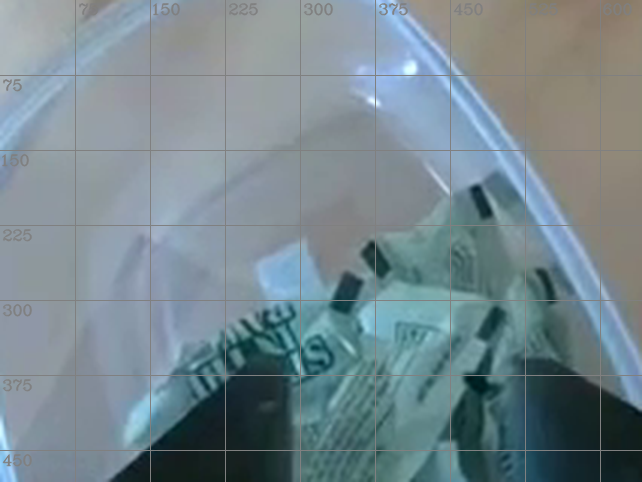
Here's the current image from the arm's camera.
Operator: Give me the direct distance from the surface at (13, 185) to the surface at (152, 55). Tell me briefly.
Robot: Just about 46mm.
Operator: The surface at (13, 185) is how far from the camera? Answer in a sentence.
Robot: I'd say 234mm.
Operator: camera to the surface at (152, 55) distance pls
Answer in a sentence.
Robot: It's roughly 228mm from the lens.
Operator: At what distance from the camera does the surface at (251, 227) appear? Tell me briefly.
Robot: About 204mm from the camera.
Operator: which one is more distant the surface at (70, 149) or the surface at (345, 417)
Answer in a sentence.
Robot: It would be the surface at (70, 149).
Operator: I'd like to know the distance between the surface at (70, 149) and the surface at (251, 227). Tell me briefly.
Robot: About 55mm, straight-line.
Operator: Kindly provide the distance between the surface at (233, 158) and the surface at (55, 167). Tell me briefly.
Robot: approx 48mm
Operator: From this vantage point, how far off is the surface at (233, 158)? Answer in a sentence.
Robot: The camera is 210mm from the surface at (233, 158).
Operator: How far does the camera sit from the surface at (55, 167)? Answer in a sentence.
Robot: I'd estimate 230mm.
